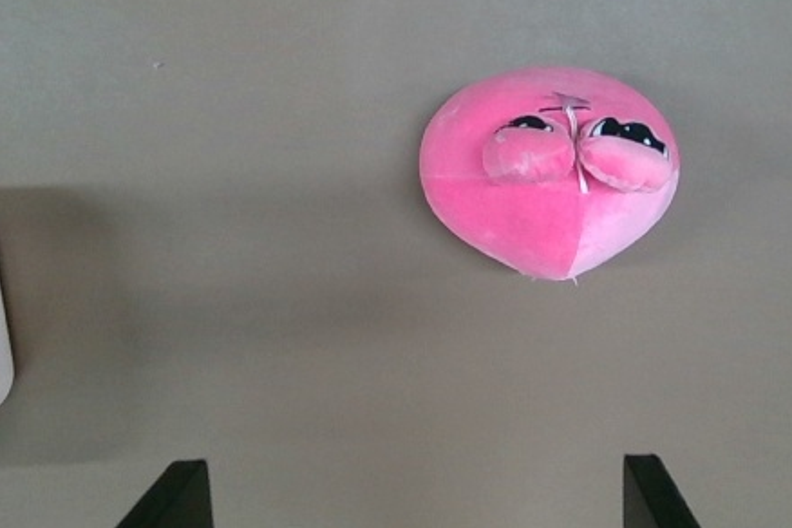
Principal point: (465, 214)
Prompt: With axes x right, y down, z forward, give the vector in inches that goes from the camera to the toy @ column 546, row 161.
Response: (1.8, -1.1, 15.3)

